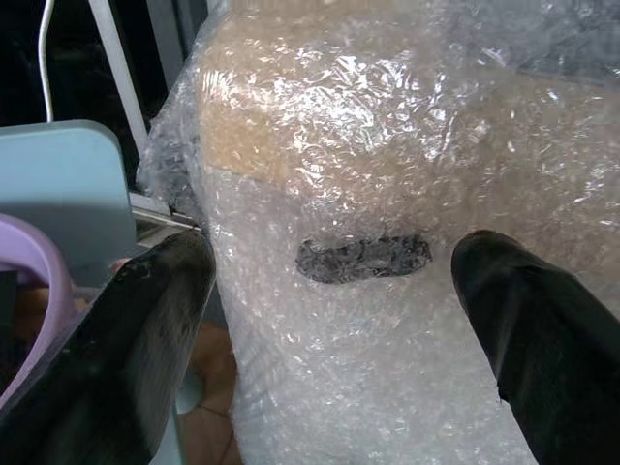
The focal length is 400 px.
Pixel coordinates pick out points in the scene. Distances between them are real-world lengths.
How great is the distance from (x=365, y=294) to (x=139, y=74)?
0.959m

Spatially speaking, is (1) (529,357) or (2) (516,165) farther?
(2) (516,165)

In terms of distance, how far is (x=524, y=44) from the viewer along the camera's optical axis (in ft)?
0.304

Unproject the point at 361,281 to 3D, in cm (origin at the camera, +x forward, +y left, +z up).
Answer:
(13.4, -1.7, -1.6)

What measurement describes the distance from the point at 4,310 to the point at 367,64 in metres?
0.436

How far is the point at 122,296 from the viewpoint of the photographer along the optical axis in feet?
0.218

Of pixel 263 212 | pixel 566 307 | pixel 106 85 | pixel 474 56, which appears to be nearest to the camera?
pixel 566 307

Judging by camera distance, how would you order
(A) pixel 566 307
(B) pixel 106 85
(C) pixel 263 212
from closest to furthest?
(A) pixel 566 307 < (C) pixel 263 212 < (B) pixel 106 85

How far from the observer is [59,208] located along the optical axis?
45.4cm

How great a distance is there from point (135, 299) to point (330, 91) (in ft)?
0.240

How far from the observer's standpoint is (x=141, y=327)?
6.3 centimetres

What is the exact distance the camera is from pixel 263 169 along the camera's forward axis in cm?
12.9

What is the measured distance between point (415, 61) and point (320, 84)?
26 millimetres

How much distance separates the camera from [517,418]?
0.075m

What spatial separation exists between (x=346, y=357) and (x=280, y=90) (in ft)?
0.328

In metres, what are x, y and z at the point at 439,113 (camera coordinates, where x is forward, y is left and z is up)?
(0.101, -0.033, 0.031)

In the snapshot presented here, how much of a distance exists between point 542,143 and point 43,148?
0.471 metres

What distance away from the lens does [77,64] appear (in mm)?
914

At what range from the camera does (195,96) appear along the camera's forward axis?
13.2 cm

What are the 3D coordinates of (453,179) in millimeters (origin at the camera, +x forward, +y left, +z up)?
(106, -38, 15)

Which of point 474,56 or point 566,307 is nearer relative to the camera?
point 566,307

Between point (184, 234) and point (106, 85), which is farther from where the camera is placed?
point (106, 85)

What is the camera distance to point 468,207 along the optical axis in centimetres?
11.0
